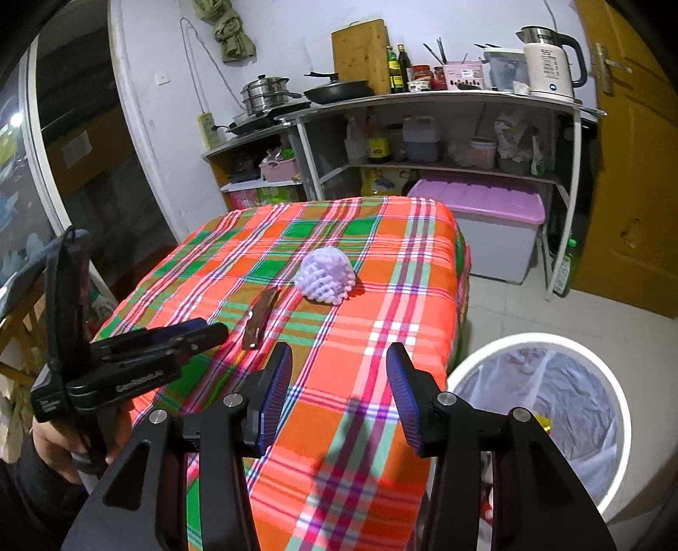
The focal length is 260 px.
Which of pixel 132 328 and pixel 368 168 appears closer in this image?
pixel 132 328

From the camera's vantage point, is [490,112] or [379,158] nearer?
[490,112]

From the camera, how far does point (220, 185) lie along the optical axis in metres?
1.41

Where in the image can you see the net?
[324, 276]

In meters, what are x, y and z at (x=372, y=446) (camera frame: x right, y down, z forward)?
(0.025, 0.116, 0.160)

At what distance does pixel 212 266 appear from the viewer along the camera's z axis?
42.7 cm

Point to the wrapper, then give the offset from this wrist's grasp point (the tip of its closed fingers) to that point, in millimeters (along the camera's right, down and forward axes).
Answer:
(259,318), offset (-88, 1, 152)

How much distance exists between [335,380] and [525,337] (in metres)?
0.22

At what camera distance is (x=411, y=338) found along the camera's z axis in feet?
0.74

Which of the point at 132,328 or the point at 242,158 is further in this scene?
the point at 242,158

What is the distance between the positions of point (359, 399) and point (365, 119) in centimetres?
119.3

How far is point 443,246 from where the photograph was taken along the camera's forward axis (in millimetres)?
325

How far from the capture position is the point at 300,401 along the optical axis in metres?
0.20

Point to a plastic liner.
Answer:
[547,407]

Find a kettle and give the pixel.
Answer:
(549,64)

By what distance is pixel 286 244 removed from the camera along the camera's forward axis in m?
0.42

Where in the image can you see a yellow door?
(636, 170)

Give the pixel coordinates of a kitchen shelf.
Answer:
(424, 102)

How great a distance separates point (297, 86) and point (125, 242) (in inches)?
96.67

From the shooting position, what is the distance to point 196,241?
55.3 cm

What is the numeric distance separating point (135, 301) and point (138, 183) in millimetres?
2753

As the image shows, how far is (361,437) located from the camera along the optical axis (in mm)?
167

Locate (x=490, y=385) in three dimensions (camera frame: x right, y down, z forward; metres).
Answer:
(0.189, 0.125, 0.264)
